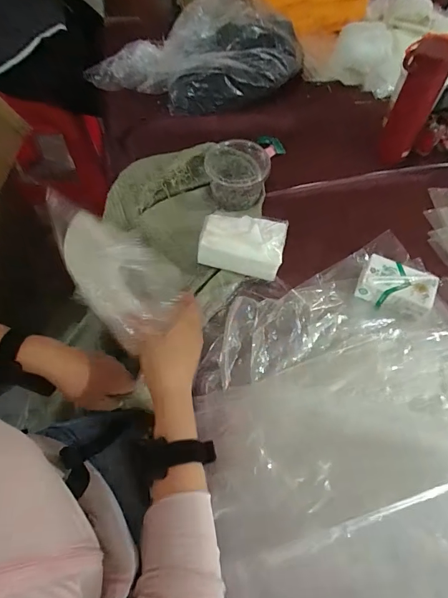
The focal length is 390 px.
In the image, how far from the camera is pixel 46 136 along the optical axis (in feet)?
4.960

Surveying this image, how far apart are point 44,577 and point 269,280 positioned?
46.7 cm

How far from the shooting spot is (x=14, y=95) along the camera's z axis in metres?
1.058

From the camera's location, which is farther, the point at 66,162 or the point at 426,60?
the point at 66,162

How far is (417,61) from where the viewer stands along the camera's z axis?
2.046 ft

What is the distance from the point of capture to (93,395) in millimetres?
481

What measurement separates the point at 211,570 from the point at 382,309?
44.9 centimetres

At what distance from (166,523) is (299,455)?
0.669ft

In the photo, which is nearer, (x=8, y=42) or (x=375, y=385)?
(x=375, y=385)

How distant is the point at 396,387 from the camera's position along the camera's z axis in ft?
1.690

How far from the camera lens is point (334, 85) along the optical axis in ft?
3.048

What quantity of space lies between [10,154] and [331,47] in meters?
0.905

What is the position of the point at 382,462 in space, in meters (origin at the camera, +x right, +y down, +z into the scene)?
(0.191, 0.197, 0.468)

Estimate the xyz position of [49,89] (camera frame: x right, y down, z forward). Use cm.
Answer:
(-46.3, -55.5, 102.0)

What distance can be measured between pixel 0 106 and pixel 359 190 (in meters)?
0.905

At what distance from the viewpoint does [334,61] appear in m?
0.969

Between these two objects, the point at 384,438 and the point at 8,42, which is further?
the point at 8,42

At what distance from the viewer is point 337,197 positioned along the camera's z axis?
0.705 metres

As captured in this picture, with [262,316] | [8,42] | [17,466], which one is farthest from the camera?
[8,42]

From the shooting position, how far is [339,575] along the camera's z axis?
43.5 cm

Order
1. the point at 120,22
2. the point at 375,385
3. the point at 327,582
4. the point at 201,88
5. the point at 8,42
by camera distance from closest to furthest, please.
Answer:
1. the point at 327,582
2. the point at 375,385
3. the point at 201,88
4. the point at 8,42
5. the point at 120,22

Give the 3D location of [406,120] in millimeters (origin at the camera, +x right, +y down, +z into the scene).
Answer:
(342, -334, 722)

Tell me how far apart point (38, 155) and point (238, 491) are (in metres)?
1.381
